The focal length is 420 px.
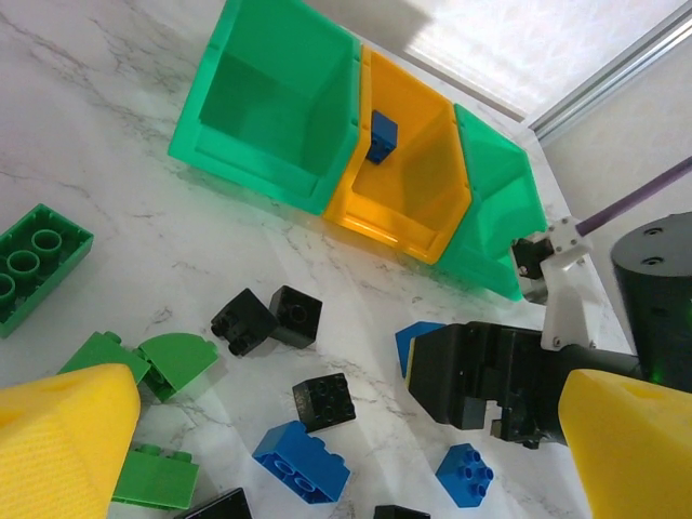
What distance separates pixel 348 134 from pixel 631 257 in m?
0.21

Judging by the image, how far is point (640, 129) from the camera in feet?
2.28

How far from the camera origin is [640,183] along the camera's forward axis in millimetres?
679

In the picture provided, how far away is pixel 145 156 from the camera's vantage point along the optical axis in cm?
30.3

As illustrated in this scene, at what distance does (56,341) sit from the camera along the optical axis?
22.2cm

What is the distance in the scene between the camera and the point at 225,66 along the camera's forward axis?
0.39 m

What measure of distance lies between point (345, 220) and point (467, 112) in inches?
8.45

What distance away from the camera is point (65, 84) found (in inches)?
11.53

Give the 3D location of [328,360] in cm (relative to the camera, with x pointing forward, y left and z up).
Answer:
(31.1, 1.2, -7.5)

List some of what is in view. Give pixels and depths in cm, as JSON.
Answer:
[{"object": "yellow bin", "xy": [426, 177], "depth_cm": 42.6}]

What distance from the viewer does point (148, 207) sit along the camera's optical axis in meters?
0.29

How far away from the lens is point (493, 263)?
1.349 ft

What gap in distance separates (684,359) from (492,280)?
0.863 feet

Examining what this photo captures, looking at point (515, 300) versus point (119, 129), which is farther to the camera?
point (515, 300)

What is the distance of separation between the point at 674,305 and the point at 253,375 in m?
0.22

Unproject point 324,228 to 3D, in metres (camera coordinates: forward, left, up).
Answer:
(0.371, 0.017, 0.025)

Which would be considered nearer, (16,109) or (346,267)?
(16,109)

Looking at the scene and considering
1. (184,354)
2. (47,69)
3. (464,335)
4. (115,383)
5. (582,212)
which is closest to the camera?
(115,383)
